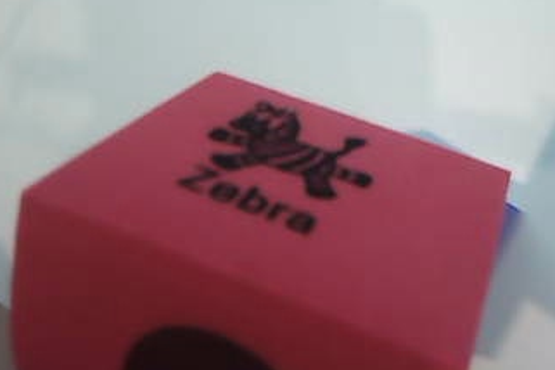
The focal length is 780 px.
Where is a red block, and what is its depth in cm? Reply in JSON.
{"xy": [258, 265], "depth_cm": 8.0}
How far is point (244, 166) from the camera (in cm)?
10.0
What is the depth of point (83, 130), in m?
0.312
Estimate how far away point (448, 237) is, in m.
0.094
